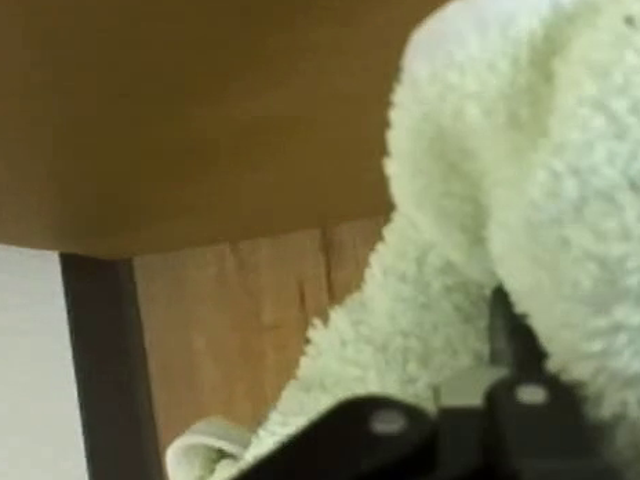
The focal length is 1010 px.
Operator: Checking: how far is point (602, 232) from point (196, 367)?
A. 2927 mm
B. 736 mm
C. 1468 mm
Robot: B
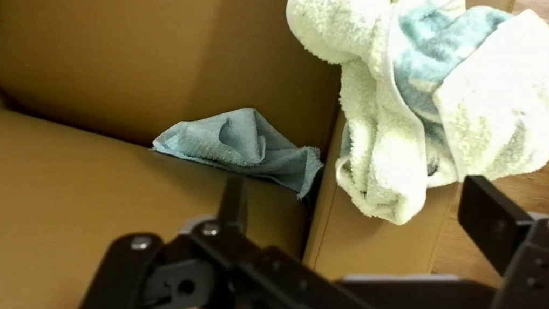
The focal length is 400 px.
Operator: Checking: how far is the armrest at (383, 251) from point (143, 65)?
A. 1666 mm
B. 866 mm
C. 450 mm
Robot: C
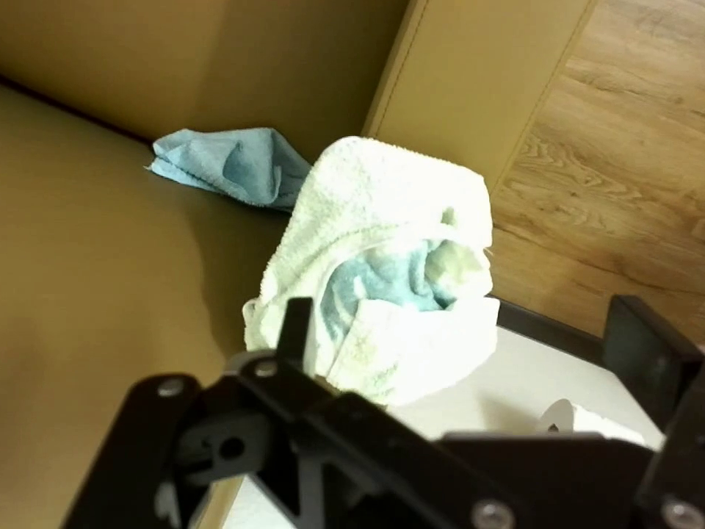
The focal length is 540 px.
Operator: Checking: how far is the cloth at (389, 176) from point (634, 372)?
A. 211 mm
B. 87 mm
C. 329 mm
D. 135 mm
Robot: A
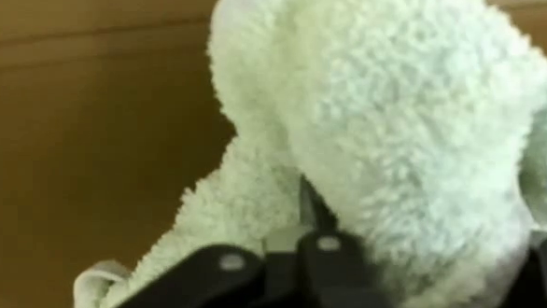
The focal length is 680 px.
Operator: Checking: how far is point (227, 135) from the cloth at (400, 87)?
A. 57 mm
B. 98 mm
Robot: B
